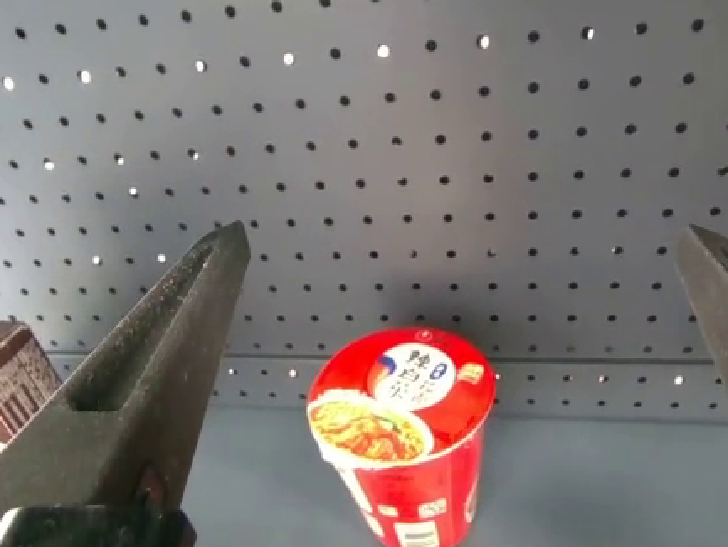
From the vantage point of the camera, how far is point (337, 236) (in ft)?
1.13

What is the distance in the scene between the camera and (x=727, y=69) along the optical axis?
24.7cm

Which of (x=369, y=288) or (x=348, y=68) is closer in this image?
(x=348, y=68)

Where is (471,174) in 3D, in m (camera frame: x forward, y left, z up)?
(0.305, -0.061, 0.056)

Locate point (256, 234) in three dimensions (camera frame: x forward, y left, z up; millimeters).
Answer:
(356, 67, 25)

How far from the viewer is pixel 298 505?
368 mm

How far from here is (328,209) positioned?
0.34 meters

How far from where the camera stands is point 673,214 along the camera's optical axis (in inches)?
11.51

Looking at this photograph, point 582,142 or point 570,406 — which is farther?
point 570,406

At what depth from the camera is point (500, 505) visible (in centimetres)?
34.3

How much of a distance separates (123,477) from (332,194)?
0.27m

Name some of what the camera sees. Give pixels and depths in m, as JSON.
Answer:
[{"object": "red noodle cup", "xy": [404, 418], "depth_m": 0.277}]

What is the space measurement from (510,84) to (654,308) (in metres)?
0.17

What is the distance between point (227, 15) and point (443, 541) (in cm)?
31.0

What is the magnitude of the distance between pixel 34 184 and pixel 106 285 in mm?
80

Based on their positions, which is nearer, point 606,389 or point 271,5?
point 271,5

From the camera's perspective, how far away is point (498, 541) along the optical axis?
1.059ft

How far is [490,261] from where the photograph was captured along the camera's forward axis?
33.4 centimetres
